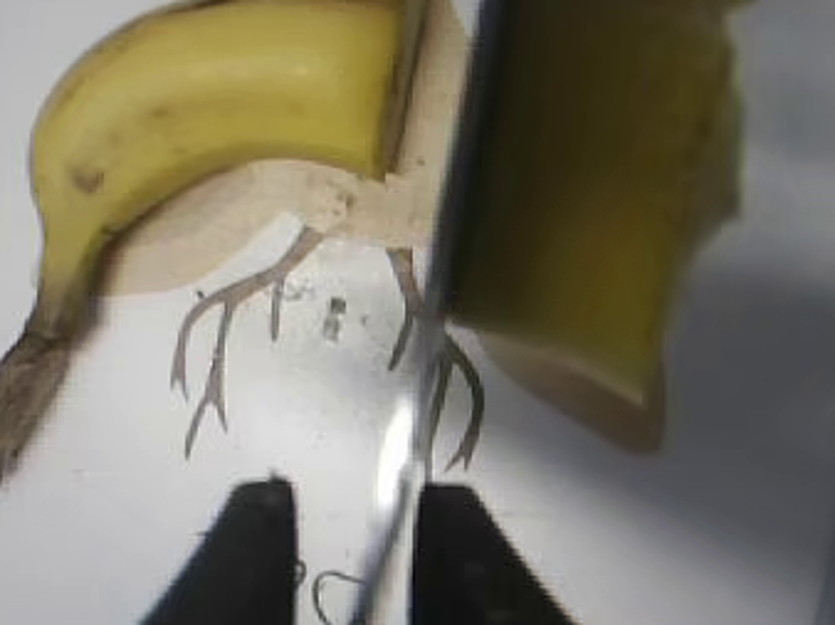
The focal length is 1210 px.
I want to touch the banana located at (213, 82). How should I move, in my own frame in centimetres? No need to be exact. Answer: Left 3 cm; up 2 cm; forward 13 cm.
